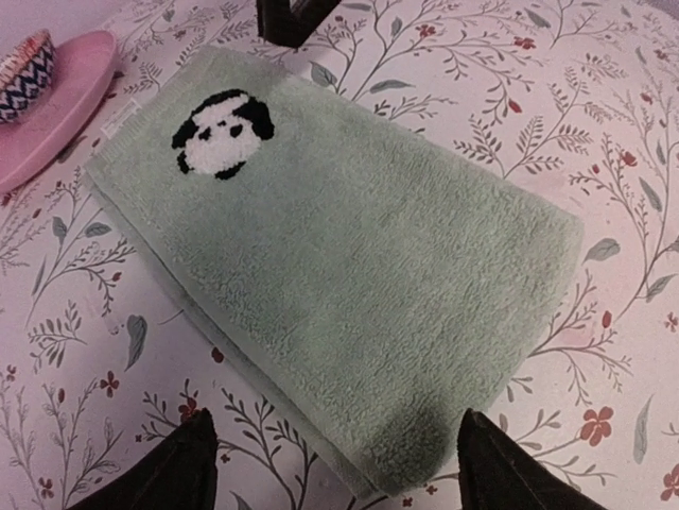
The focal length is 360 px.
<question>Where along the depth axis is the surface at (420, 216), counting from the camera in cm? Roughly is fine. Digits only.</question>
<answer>15</answer>
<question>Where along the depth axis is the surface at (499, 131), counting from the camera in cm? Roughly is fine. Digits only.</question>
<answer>18</answer>
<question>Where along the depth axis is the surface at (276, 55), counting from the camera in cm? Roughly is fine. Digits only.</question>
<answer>23</answer>
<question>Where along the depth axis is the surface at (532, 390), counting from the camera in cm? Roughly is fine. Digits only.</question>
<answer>13</answer>
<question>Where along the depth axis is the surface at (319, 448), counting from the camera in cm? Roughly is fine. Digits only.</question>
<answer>13</answer>
